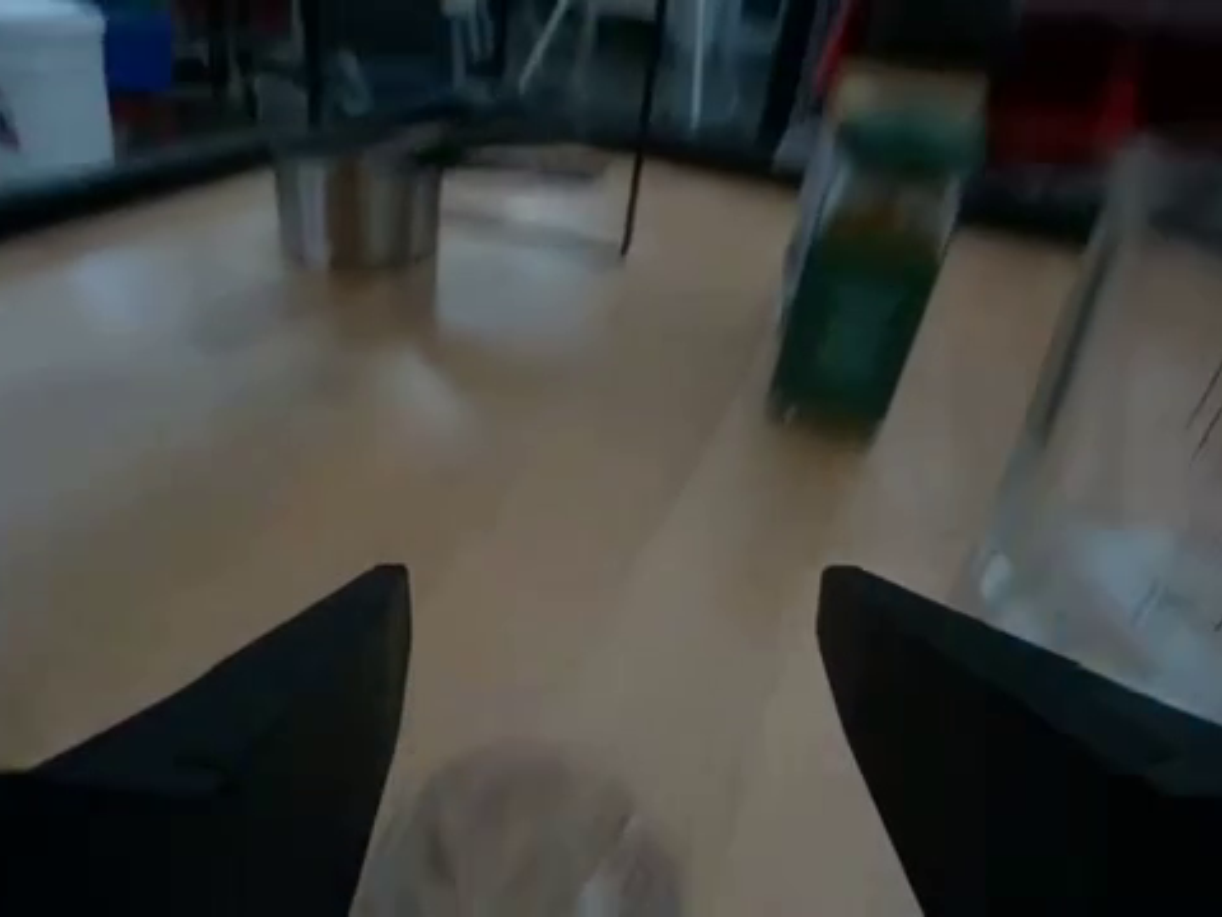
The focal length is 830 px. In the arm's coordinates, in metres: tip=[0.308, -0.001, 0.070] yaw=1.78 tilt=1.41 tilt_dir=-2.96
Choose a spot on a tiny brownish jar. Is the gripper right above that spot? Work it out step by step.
Tiny brownish jar: at (512, 829)
Going straight down, the gripper lands: below the picture
Gap right in the picture ~ -0.005 m
Gap up in the picture ~ 0.020 m
Picture right, in the arm's axes = (cos(yaw), sin(yaw)) = (cos(1.78), sin(1.78)) = (-0.208, 0.978)
Picture up, in the arm's axes = (-sin(yaw), cos(yaw)) = (-0.978, -0.208)
Move = gap right * picture right + gap up * picture up = -0.005 * (-0.208, 0.978) + 0.020 * (-0.978, -0.208) = (-0.019, -0.009) m
Goal = tip + move = (0.308, -0.001) + (-0.019, -0.009) = (0.289, -0.010) m
Distance to move = sqrt((-0.019)**2 + (-0.009)**2) = 0.021 m
Lined up (within 0.02 m)? 0.021 >= 0.02, so no
